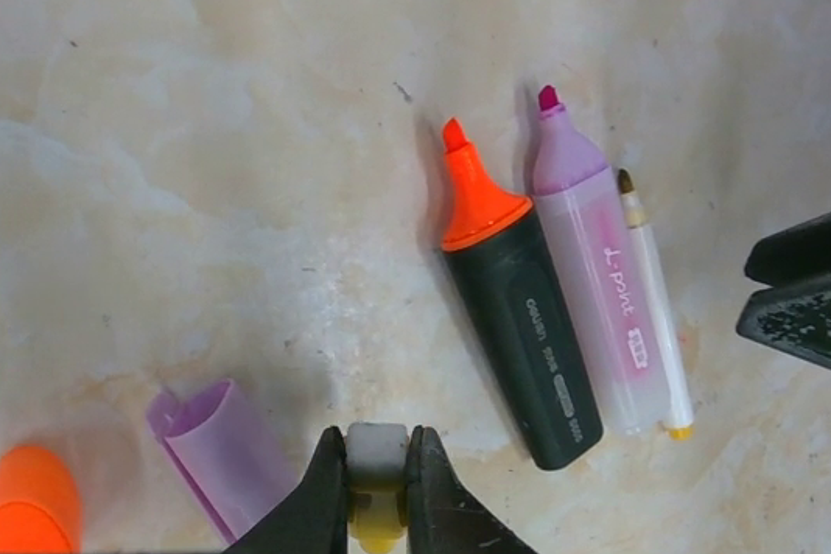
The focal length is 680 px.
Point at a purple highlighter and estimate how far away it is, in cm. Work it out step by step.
Position in the image: (217, 441)
Edges: (182, 477), (263, 423)
Size in pixels = √((263 - 182)² + (477 - 423)²) = 97 px
True size ≈ 2.1 cm
Distance = focal length × true size / size in pixels = 680 × 2.1 / 97 = 14.7 cm
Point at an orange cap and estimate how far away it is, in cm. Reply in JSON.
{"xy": [33, 504], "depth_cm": 12.0}
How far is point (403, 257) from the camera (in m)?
0.174
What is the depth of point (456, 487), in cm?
10.6
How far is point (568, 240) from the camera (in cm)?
18.0
